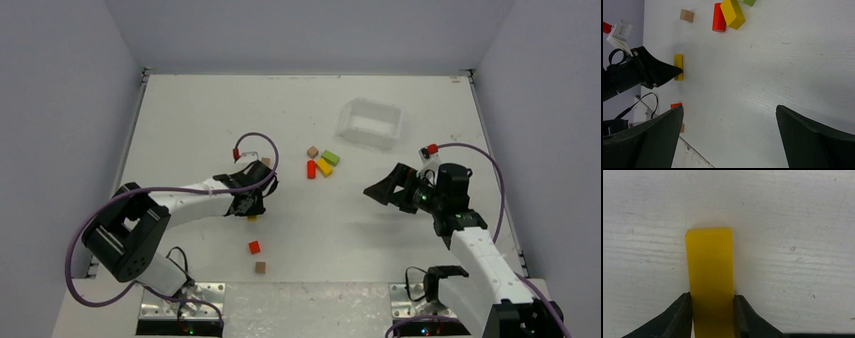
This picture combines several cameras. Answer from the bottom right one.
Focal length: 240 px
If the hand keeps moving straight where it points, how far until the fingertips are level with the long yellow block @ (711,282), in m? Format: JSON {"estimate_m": 0.005}
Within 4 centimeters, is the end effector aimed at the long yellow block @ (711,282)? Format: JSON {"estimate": true}
